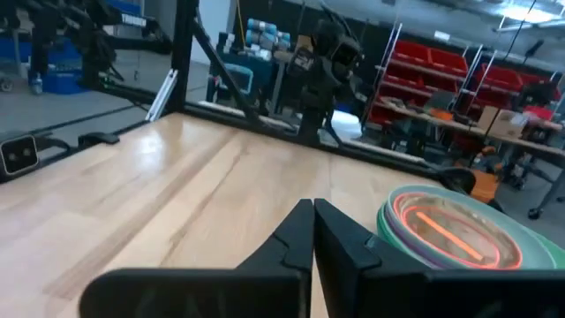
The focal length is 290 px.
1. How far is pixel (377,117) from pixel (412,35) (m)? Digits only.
1.49
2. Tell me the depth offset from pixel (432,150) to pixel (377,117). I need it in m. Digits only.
1.00
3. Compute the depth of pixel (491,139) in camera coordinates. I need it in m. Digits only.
3.01
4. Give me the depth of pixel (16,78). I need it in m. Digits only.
3.07
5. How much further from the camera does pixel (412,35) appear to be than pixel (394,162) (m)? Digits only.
3.50
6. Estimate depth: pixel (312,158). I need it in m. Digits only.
0.68
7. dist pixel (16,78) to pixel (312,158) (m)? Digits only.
3.93
